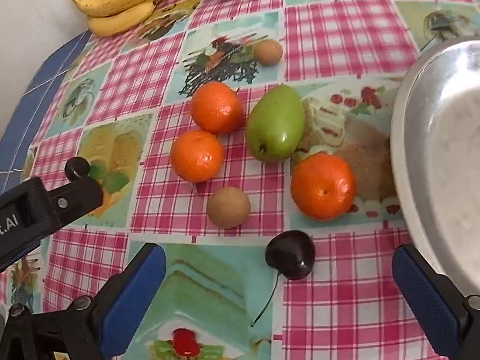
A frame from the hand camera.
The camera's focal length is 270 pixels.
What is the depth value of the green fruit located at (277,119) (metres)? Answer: About 0.160 m
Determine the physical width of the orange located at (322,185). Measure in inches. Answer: About 1.4 in
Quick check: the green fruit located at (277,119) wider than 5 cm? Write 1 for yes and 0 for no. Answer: 0
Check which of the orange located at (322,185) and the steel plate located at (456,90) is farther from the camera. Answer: The steel plate
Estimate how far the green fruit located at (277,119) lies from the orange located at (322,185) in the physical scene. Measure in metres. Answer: About 0.050 m
